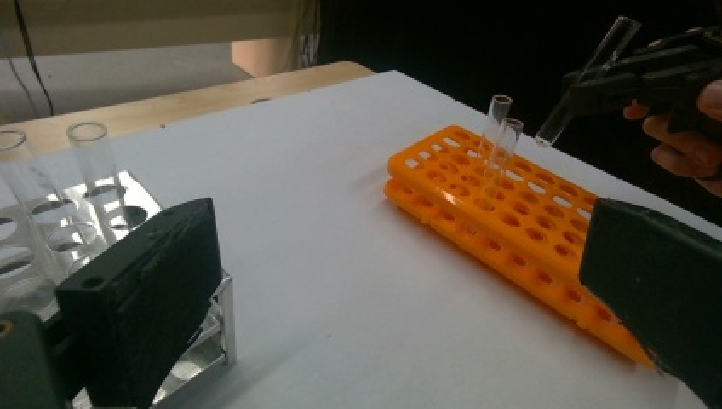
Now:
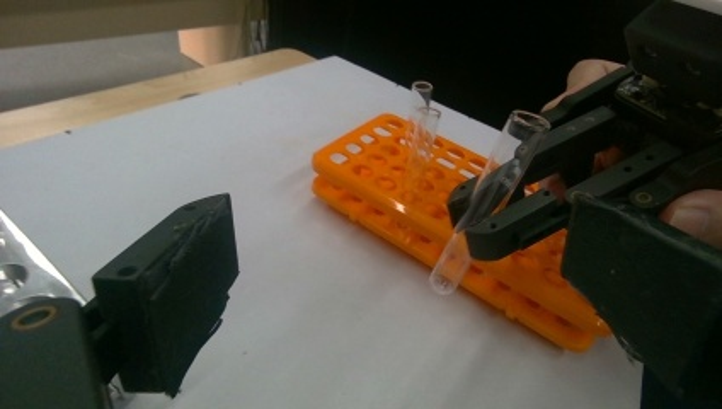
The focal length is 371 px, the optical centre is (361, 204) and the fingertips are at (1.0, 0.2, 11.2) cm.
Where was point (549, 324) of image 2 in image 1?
[620, 336]
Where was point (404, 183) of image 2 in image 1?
[476, 190]
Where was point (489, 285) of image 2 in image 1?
[559, 293]
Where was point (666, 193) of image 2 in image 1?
out of view
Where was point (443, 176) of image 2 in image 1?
[512, 187]
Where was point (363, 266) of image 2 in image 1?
[433, 267]
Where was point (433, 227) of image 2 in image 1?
[506, 234]
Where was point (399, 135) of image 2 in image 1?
[467, 146]
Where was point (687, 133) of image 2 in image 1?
out of view
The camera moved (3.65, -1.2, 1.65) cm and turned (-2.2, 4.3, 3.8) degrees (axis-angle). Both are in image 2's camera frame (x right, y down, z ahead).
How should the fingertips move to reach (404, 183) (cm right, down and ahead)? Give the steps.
In image 1: (476, 190)
Lens distortion: small
Corrected for the turn = (476, 190) rotated by (2.2, -4.3, -3.8) degrees = (445, 170)
Parallax in x = 445 − 404 = 41 px
Pixels from centre = 445 − 361 = 84 px
Depth = (focal length × move right − pixels from centre × move ahead) / parallax = (371 × 3.65 − 84 × 1.65) / 41 = (1354.15 − 138.6) / 41 = 1215.55 / 41 = 29.6 cm
Right of the camera = (x − centre x) × depth / focal length = (404 − 361) × 29.6 / 371 = 3.4 cm
Down from the camera = (y − centre y) × depth / focal length = (183 − 204) × 29.6 / 371 = -1.7 cm
From the fingertips = (right, down, depth) − fingertips = (3.4, -1.7, 29.6) − (1.0, 0.2, 11.2) = (2.4, -1.9, 18.4) cm
If I closed now, would that point be between the fingertips? no
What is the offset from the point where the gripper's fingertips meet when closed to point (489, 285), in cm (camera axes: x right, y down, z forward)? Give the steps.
In image 1: (559, 293)
Lens distortion: small
Corrected for the turn = (559, 293) rotated by (2.2, -4.3, -3.8) degrees = (528, 263)
Parallax in x = 528 − 489 = 39 px
Pixels from centre = 528 − 361 = 167 px
Depth = (focal length × move right − pixels from centre × move ahead) / parallax = (371 × 3.65 − 167 × 1.65) / 39 = (1354.15 − 275.55) / 39 = 1078.6 / 39 = 27.7 cm
Right of the camera = (x − centre x) × depth / focal length = (489 − 361) × 27.7 / 371 = 9.6 cm
Down from the camera = (y − centre y) × depth / focal length = (285 − 204) × 27.7 / 371 = 6.0 cm
From the fingertips = (right, down, depth) − fingertips = (9.6, 6.0, 27.7) − (1.0, 0.2, 11.2) = (8.6, 5.8, 16.5) cm
If I closed now, would that point be between the fingertips? no
